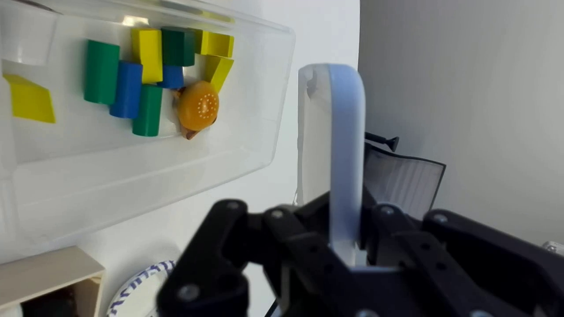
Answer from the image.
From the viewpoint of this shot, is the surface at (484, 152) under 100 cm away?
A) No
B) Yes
A
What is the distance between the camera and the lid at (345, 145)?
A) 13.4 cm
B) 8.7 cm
A
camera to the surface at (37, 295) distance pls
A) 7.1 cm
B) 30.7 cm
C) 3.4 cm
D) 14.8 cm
B
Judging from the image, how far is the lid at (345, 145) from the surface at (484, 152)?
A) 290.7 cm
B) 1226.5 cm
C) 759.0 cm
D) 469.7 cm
A
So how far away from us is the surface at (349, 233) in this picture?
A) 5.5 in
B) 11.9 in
A
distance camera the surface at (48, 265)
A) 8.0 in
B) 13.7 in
B
